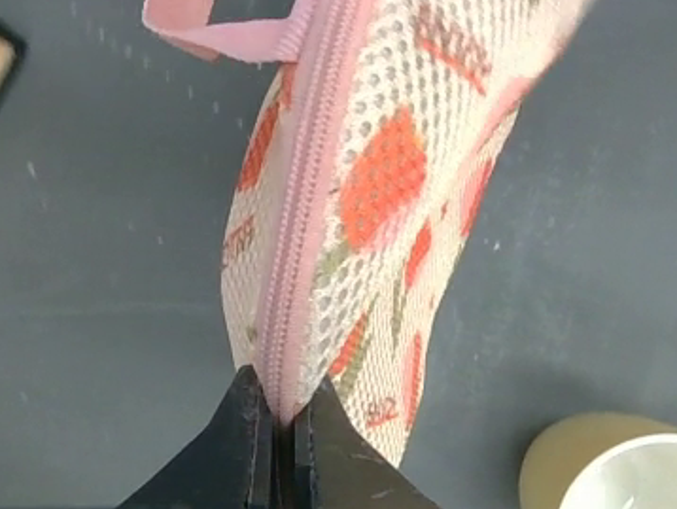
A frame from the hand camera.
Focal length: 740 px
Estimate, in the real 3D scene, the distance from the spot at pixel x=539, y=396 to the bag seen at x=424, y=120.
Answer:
Approx. 28.0 cm.
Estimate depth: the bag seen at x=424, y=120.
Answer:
Approx. 11.7 cm.
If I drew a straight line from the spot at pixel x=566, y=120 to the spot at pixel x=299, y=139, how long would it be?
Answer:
Approx. 30.2 cm.
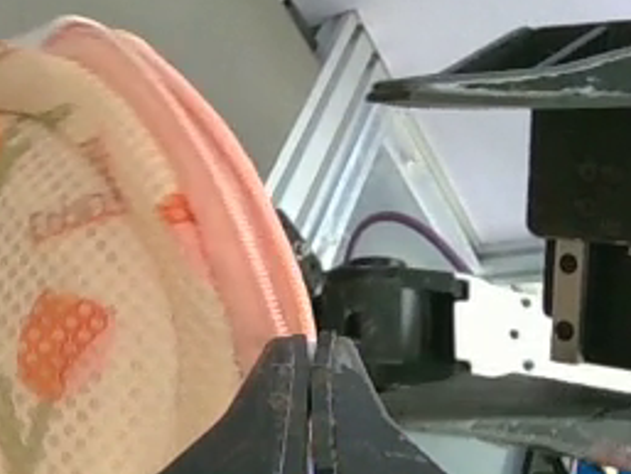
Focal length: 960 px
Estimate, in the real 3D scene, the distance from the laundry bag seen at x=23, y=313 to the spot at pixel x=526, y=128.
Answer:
Approx. 71.4 cm.
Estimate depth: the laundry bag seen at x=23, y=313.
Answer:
Approx. 18.3 cm.
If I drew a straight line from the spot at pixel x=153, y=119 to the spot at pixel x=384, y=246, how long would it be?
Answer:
Approx. 63.0 cm.
